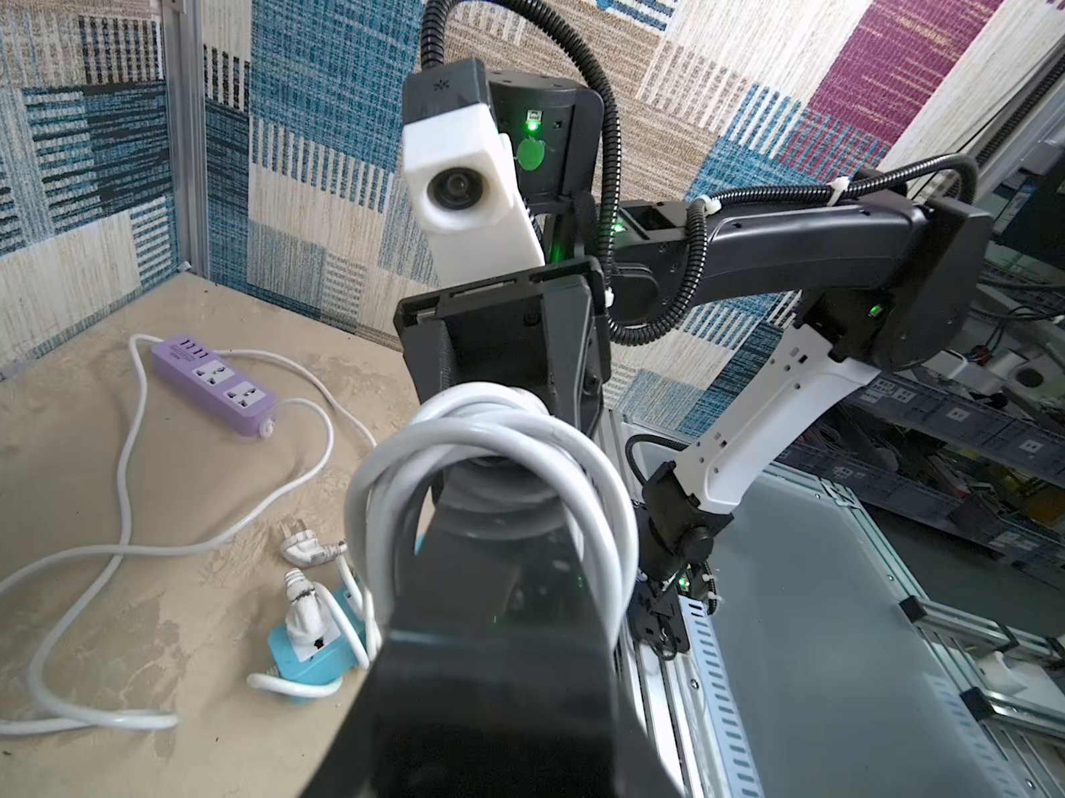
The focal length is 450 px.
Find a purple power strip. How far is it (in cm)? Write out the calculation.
Pixel: (221, 389)
Endpoints: (156, 344), (264, 418)
Apparent span = sqrt((264 - 156)^2 + (418 - 344)^2) = 131 px
Physical span: about 16.2 cm
Distance = focal length * physical span / apparent span = 450 * 16.2 / 131 = 55.6 cm
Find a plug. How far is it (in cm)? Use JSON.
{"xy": [305, 550], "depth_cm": 43.4}
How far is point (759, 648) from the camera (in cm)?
54.6
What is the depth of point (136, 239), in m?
0.639
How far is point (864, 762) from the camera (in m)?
0.483
